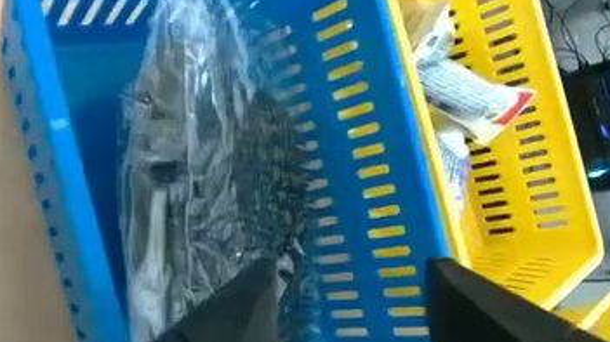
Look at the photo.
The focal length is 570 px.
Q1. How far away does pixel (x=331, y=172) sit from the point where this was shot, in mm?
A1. approximately 200 mm

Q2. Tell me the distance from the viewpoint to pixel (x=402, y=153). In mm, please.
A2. approximately 183 mm

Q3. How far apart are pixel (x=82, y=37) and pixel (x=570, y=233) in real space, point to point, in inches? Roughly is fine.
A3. approximately 9 in

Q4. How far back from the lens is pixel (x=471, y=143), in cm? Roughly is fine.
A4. approximately 28 cm

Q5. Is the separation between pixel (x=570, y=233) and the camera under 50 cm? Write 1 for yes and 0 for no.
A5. 1

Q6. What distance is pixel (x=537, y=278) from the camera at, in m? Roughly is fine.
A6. approximately 0.24 m

